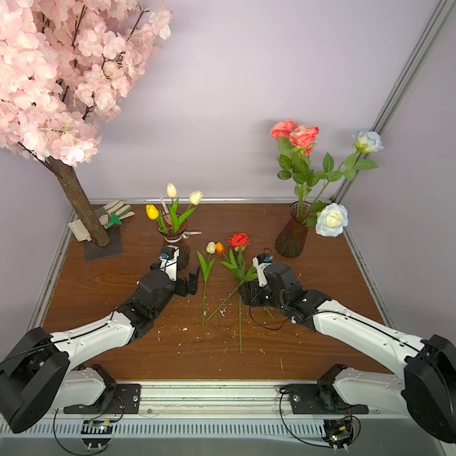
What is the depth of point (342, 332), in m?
0.53
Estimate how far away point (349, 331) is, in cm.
52.0
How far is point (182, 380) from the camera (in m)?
0.78
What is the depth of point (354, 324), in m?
0.52
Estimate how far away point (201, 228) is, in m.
1.13
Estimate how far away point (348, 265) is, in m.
1.04
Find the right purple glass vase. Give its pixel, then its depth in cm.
(290, 241), 97.8 cm
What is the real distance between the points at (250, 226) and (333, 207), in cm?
46.4
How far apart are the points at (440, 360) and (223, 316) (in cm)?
54.5
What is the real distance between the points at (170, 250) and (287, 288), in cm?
29.9
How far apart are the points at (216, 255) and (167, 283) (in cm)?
43.2
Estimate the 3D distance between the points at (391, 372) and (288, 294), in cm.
23.0
